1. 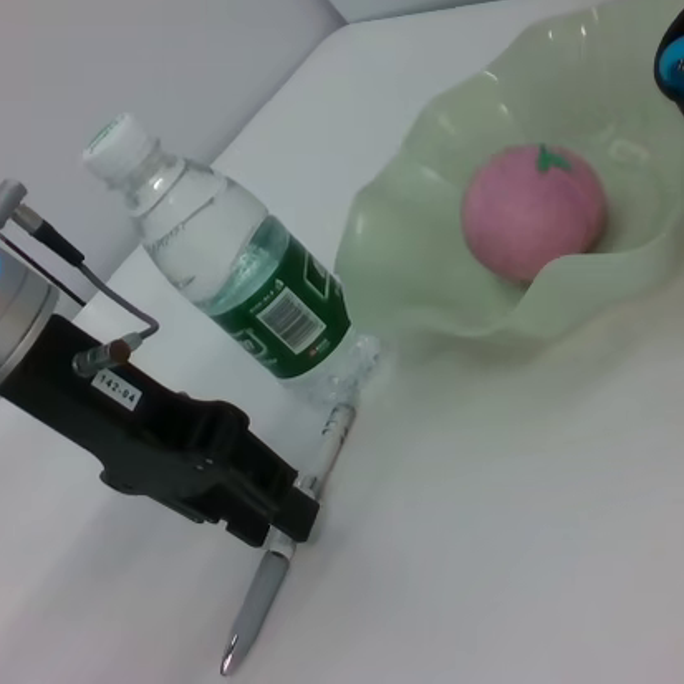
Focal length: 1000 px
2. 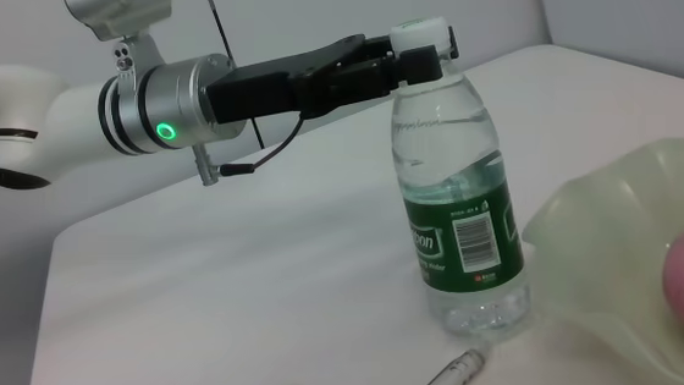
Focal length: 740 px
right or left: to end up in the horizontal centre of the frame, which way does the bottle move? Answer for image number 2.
Left.
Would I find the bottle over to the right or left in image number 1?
Left.
